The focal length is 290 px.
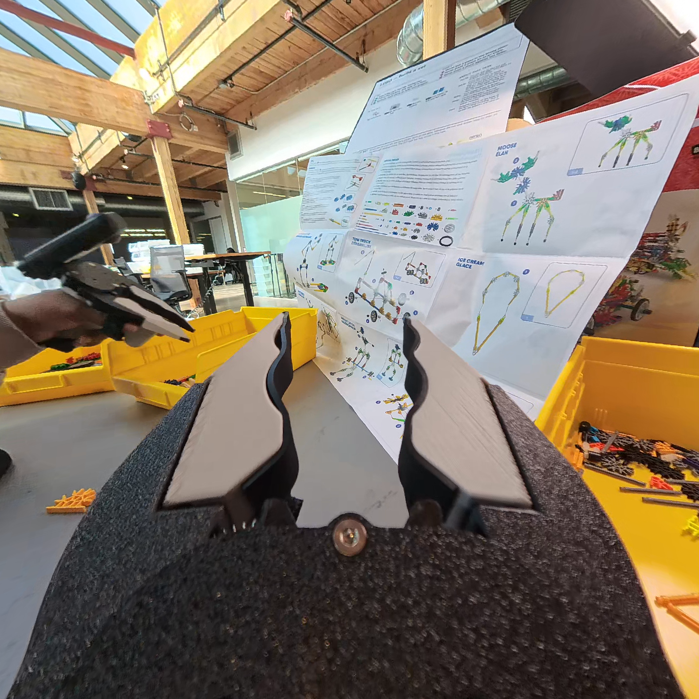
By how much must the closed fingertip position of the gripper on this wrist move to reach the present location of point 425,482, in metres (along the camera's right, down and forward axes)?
(0.018, 0.046, -0.083)

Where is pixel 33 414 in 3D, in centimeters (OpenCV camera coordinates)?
(-50.0, 10.2, 46.4)

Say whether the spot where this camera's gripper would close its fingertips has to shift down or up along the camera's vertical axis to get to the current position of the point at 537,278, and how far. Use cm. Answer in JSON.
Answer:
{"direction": "up", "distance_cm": 6.0}

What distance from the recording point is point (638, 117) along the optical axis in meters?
0.264

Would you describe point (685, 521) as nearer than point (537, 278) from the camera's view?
Yes

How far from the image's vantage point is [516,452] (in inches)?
2.83

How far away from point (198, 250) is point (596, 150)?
442.6cm

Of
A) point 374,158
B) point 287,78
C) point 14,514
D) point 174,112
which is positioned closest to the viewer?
point 14,514

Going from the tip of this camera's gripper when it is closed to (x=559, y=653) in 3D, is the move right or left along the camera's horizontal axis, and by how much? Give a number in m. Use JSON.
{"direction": "right", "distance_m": 0.028}

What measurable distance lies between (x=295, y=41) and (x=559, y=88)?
3295 mm

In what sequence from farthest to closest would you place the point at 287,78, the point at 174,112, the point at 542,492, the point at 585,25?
the point at 174,112 → the point at 287,78 → the point at 585,25 → the point at 542,492

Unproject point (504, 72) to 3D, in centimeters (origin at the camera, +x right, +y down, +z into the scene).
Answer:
(22.4, -40.1, 42.4)

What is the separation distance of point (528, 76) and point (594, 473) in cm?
394.7

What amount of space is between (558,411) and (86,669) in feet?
0.863

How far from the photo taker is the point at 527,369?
0.954 feet

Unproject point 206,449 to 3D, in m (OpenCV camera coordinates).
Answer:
(-0.035, 0.025, 0.072)

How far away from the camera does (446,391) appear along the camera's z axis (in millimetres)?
90

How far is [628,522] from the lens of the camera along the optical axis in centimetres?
21.9

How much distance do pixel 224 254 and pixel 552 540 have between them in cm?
352.4

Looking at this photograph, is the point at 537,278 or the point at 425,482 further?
the point at 537,278

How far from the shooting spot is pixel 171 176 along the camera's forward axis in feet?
15.214

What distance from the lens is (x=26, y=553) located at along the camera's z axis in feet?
0.764

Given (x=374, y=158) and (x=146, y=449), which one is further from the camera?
(x=374, y=158)

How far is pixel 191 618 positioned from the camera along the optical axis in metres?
0.043

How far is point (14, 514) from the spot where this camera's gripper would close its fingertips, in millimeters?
374

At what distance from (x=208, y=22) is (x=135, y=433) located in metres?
4.860

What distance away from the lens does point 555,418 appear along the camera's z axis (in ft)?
0.693
